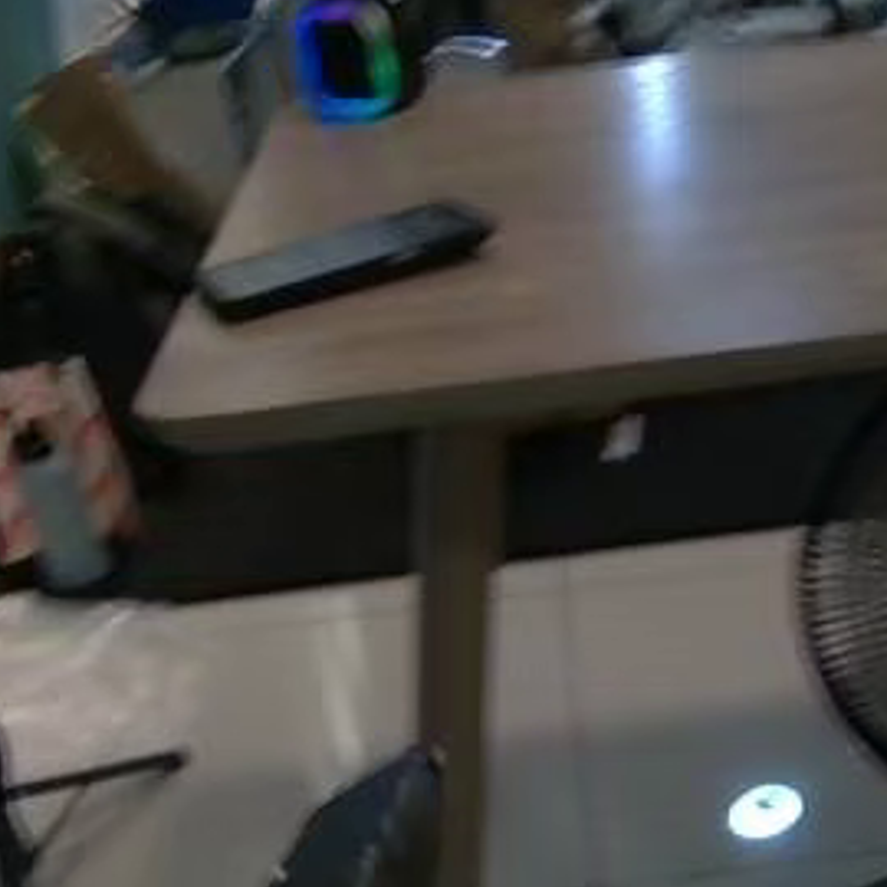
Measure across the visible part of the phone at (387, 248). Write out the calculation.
Real size ≈ 14.7 cm
Opposite edges: (204, 299), (489, 220)
Size in the image = √((489 − 204)² + (299 − 220)²) = 296 px
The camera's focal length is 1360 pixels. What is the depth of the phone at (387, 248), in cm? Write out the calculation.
Depth = focal length × real size / size in the image = 1360 × 14.7 / 296 = 67.5 cm
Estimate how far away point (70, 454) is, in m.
1.72
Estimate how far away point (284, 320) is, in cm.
64.0
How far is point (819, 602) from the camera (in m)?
0.85
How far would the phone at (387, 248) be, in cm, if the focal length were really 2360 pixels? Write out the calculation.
Depth = focal length × real size / size in the image = 2360 × 14.7 / 296 = 117.2 cm
